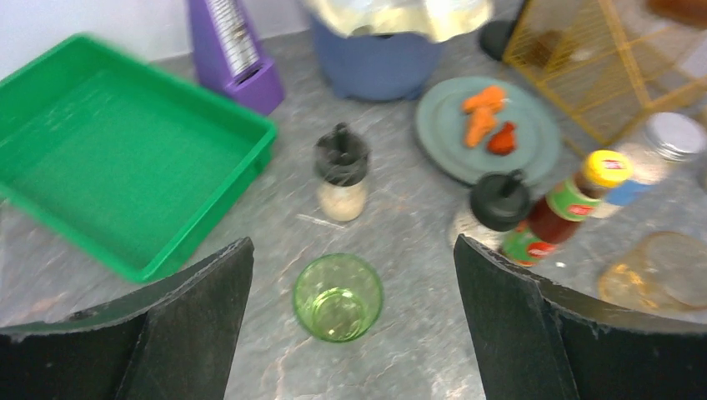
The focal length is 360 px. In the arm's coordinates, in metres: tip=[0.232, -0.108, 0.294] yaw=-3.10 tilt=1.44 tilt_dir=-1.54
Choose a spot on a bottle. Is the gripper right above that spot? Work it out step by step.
Bottle: pixel (563, 208)
Where the gripper would land: (347, 357)
Error right in the picture ~ 0.204 m
Error up in the picture ~ 0.112 m
Picture right, in the arm's axes = (cos(yaw), sin(yaw)) = (cos(-3.10), sin(-3.10)) = (-0.999, -0.042)
Picture up, in the arm's axes = (-sin(yaw), cos(yaw)) = (0.042, -0.999)
Move = error right * picture right + error up * picture up = 0.204 * (-0.999, -0.042) + 0.112 * (0.042, -0.999) = (-0.199, -0.120) m
Target = tip + move = (0.232, -0.108) + (-0.199, -0.120) = (0.033, -0.228) m
Length of the move = sqrt((-0.199)**2 + (-0.120)**2) = 0.232 m
Lined up (within 0.02 m)? 0.232 >= 0.02, so no
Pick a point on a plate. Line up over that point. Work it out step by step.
Plate: pixel (463, 162)
Where the gripper would land: (347, 357)
Error right in the picture ~ 0.163 m
Error up in the picture ~ 0.258 m
Picture right, in the arm's axes = (cos(yaw), sin(yaw)) = (cos(-3.10), sin(-3.10)) = (-0.999, -0.042)
Picture up, in the arm's axes = (-sin(yaw), cos(yaw)) = (0.042, -0.999)
Move = error right * picture right + error up * picture up = 0.163 * (-0.999, -0.042) + 0.258 * (0.042, -0.999) = (-0.152, -0.265) m
Target = tip + move = (0.232, -0.108) + (-0.152, -0.265) = (0.080, -0.373) m
Length of the move = sqrt((-0.152)**2 + (-0.265)**2) = 0.305 m
Lined up already (within 0.02 m)? 0.305 >= 0.02, so no
